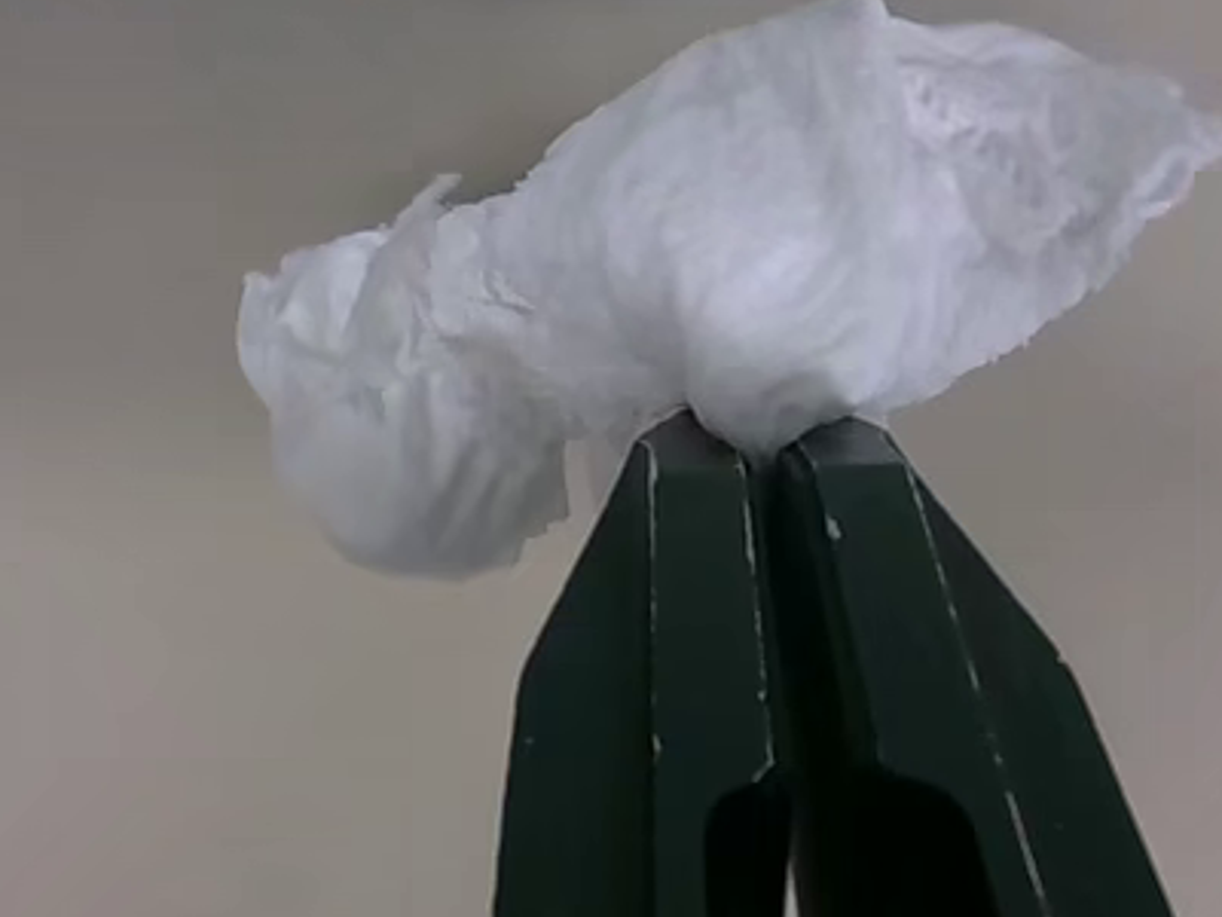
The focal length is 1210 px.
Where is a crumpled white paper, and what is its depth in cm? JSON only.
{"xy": [746, 243], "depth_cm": 8.8}
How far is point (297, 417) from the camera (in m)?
0.102
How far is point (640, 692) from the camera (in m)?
0.065
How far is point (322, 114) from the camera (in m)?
0.131
